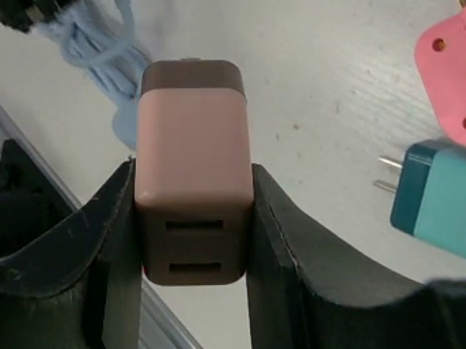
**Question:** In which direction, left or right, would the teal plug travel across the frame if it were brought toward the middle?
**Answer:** left

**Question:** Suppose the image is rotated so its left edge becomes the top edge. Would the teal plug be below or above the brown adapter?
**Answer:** below

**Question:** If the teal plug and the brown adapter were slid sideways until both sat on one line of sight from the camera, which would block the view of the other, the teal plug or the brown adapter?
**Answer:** the brown adapter

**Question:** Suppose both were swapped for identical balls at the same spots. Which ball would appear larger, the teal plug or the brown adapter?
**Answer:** the brown adapter

